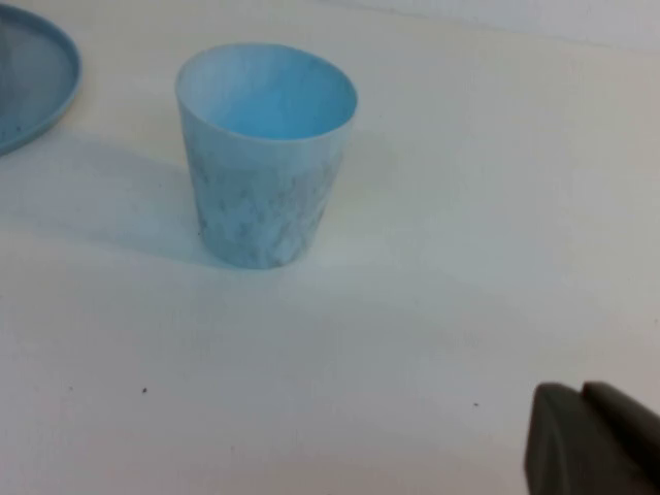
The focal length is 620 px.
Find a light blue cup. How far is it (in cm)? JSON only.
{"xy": [263, 150], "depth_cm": 23.5}
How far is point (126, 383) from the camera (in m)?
0.251
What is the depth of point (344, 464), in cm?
24.2
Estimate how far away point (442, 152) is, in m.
0.382
